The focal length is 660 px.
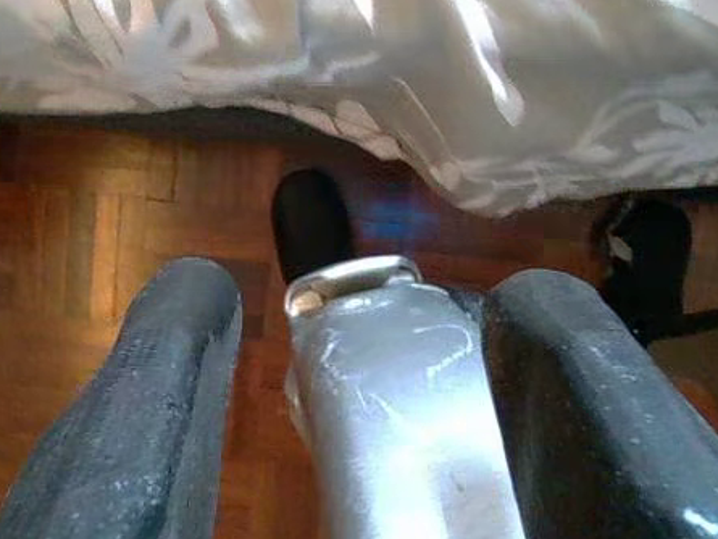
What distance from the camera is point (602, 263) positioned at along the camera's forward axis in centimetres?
65.4

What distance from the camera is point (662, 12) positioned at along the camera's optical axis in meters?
0.213

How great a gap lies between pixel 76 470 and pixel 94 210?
0.615 meters

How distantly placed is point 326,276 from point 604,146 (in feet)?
0.422

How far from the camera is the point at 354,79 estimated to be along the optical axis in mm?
242

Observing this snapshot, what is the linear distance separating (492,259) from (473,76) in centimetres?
42.5

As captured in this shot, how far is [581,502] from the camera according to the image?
0.228ft

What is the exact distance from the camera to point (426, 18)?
0.218 meters

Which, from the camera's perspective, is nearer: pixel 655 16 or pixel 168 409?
pixel 168 409

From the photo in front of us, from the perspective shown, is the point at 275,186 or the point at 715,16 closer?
the point at 715,16

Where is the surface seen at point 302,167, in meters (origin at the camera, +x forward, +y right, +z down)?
(0.626, -0.055, -0.099)

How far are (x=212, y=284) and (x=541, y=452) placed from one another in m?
0.049

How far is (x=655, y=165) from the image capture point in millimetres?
296

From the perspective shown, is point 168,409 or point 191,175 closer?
point 168,409

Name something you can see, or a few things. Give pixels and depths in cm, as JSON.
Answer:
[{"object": "sheet", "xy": [441, 23], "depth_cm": 21.9}, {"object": "parquet floor", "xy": [5, 279], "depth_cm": 62.6}]

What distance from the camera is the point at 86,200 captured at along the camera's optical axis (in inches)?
24.34

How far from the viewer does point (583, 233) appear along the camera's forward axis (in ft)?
2.127

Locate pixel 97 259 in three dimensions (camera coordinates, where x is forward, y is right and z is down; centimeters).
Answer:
(62.7, -25.8, -1.0)
